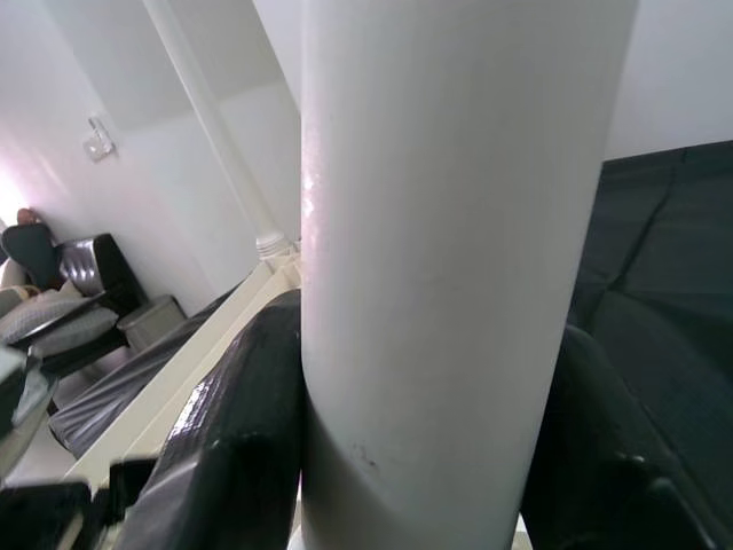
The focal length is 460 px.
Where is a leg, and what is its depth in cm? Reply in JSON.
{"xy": [447, 264], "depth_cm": 5.3}
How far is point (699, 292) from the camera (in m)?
0.320
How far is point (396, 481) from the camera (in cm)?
5.9
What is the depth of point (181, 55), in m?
0.582
